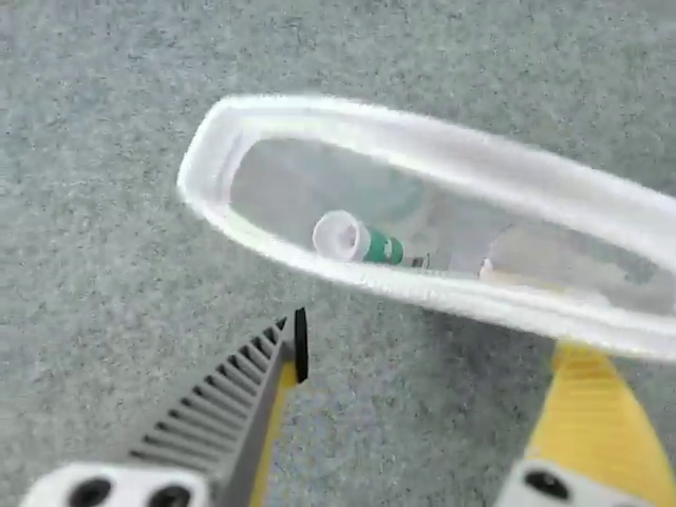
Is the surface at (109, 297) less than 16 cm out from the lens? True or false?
false
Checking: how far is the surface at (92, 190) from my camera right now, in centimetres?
33.8 cm
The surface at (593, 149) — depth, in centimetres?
37.6 cm
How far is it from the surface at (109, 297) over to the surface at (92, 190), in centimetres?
7.9 cm
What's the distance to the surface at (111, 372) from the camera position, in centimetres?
30.3 cm
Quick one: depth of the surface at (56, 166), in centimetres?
34.2 cm
